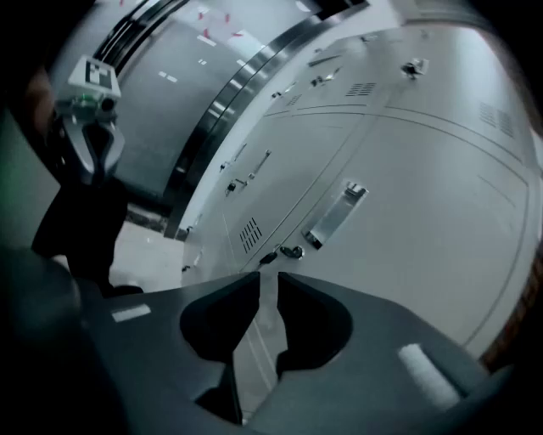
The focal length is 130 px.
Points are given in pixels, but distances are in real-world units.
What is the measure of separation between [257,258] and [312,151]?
25.9 cm

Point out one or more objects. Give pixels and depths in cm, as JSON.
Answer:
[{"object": "lock", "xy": [292, 251], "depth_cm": 20.2}, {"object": "handle", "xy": [335, 216], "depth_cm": 18.1}]

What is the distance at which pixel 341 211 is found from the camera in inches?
6.96

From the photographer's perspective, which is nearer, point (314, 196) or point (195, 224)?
point (314, 196)

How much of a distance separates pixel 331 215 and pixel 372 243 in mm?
71

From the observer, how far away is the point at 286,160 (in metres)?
0.311

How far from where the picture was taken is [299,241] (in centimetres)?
20.7

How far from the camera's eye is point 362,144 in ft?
0.591

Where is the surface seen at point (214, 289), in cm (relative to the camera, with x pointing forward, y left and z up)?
(6.0, 3.1, -4.0)

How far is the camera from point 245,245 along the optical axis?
0.297m

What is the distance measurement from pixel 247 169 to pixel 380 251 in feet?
1.494

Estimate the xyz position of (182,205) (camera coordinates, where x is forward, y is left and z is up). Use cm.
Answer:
(68.1, 53.5, 6.3)

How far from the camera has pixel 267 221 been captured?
27.6 centimetres

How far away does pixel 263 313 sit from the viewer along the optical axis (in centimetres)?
20.2

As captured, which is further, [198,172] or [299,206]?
[198,172]

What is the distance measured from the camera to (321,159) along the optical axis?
0.233m

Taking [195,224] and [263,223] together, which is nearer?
[263,223]

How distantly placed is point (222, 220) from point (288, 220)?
289mm
